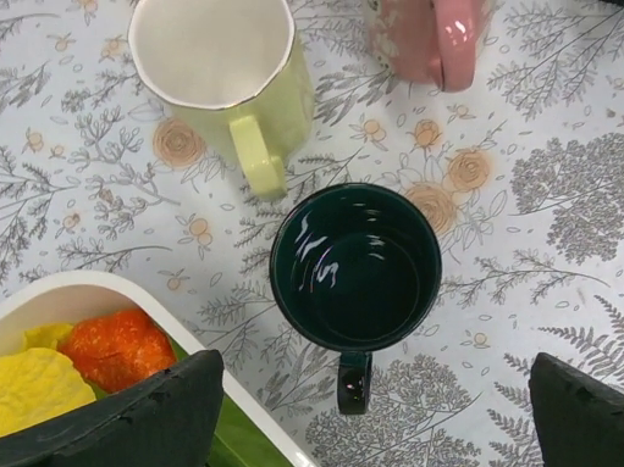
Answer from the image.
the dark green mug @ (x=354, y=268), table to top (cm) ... 7.9
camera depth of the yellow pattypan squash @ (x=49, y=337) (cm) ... 30.1
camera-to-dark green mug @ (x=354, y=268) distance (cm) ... 34.9
